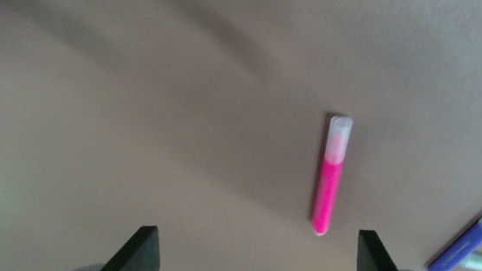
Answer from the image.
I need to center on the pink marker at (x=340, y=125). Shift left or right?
Right

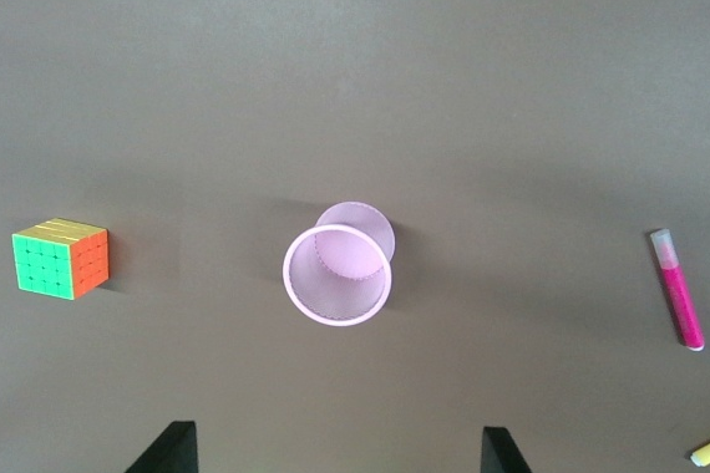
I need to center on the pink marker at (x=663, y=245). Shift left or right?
Right

